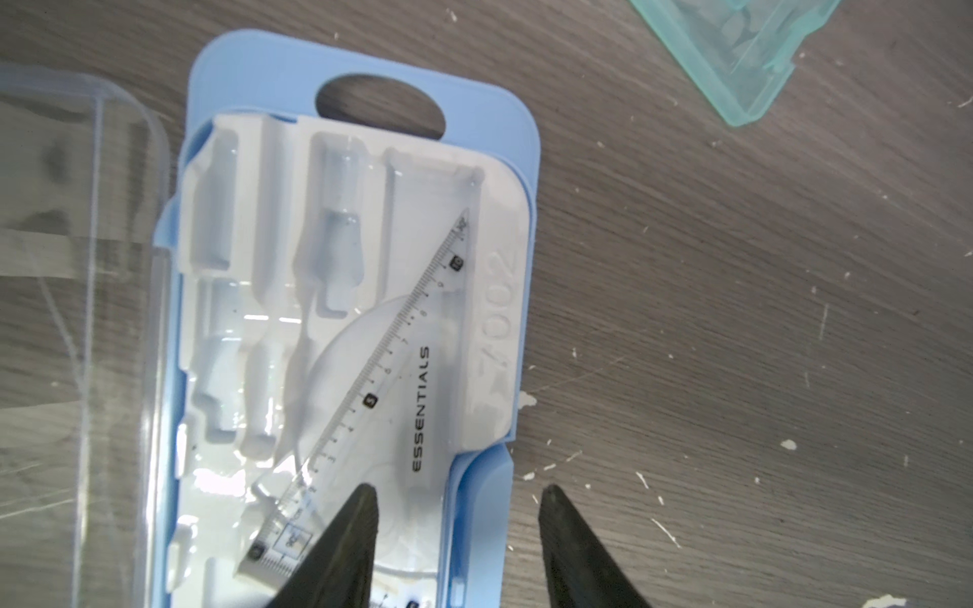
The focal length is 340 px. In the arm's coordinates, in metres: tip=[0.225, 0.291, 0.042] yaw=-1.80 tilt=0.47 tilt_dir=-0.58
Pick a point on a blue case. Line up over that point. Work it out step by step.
Blue case: at (261, 72)
Where the gripper would land: (467, 485)
Error right in the picture ≈ -0.059 m
Error up in the picture ≈ 0.111 m
Picture right, in the arm's axes = (cos(yaw), sin(yaw)) = (cos(-1.80), sin(-1.80)) = (-0.227, -0.974)
Picture up, in the arm's axes = (-sin(yaw), cos(yaw)) = (0.974, -0.227)
Move = error right × picture right + error up × picture up = -0.059 × (-0.227, -0.974) + 0.111 × (0.974, -0.227) = (0.122, 0.032) m
New position = tip + move = (0.225, 0.291) + (0.122, 0.032) = (0.347, 0.323) m
Length of the move = √(0.122² + 0.032²) = 0.126 m
Lined up already (within 0.02 m)? 0.126 ≥ 0.02, so no
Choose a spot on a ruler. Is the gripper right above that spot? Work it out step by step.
Ruler: at (292, 528)
Where the gripper would land: (467, 485)
Error right in the picture ≈ -0.052 m
Error up in the picture ≈ -0.011 m
Picture right, in the arm's axes = (cos(yaw), sin(yaw)) = (cos(-1.80), sin(-1.80)) = (-0.227, -0.974)
Picture up, in the arm's axes = (-sin(yaw), cos(yaw)) = (0.974, -0.227)
Move = error right × picture right + error up × picture up = -0.052 × (-0.227, -0.974) + (-0.011) × (0.974, -0.227) = (0.001, 0.053) m
New position = tip + move = (0.225, 0.291) + (0.001, 0.053) = (0.226, 0.344) m
Length of the move = √(0.001² + 0.053²) = 0.053 m
Lined up (within 0.02 m)? 0.053 ≥ 0.02, so no
